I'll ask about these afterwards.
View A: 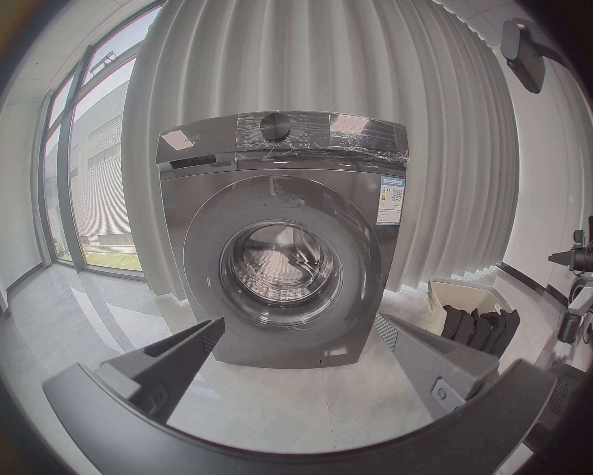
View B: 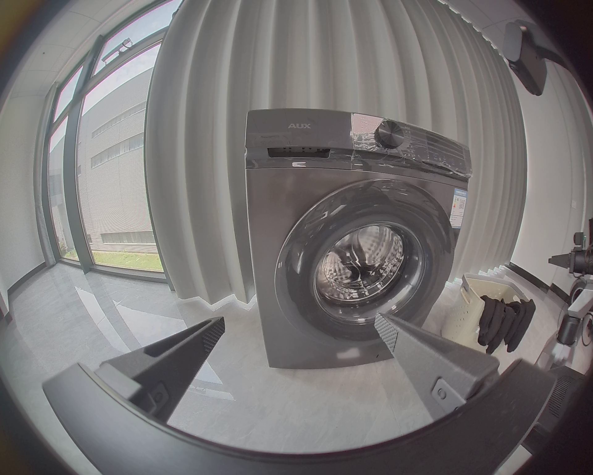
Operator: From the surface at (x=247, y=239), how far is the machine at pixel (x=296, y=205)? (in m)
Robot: Approximately 0.535m.
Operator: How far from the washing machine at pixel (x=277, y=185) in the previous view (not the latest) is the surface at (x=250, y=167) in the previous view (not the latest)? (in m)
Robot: About 0.073m apart.
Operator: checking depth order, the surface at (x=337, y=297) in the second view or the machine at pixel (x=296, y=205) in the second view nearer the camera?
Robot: The machine at pixel (x=296, y=205) in the second view is closer.
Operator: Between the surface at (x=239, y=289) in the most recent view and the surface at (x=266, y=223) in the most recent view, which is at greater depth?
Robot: The surface at (x=239, y=289) in the most recent view, it's more distant.
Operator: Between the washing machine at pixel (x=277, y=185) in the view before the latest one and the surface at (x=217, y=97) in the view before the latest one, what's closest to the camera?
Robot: The closer one is the washing machine at pixel (x=277, y=185) in the view before the latest one.
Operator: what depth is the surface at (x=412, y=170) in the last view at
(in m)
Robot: 0.290m or so.
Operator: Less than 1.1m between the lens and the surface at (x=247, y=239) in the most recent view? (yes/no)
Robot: Yes
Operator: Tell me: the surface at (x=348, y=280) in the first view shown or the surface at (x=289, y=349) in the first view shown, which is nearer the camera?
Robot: Closer: the surface at (x=348, y=280) in the first view shown
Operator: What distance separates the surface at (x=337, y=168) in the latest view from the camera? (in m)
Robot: Approximately 0.298m.
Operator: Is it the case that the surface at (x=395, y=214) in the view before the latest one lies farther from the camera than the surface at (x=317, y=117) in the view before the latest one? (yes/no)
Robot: Yes
